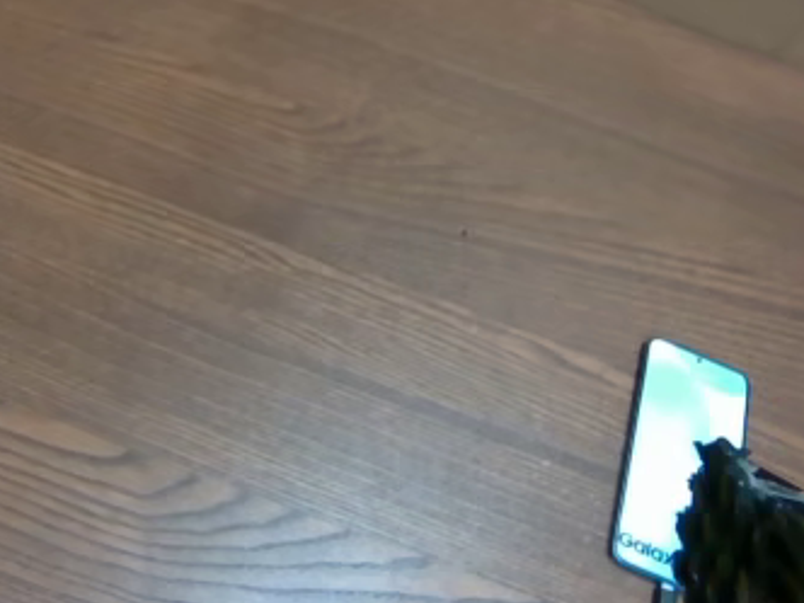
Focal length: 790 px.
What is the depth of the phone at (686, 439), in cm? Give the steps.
Physical size ≈ 15.4 cm
Opposite edges: (662, 583), (700, 356)
Apparent size = √((700 - 662)² + (583 - 356)²) = 230 px
Distance from the camera = focal length × physical size / apparent size = 790 × 15.4 / 230 = 52.9 cm
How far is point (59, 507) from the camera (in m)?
0.43
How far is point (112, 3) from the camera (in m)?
0.62
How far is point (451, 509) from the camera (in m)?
0.47
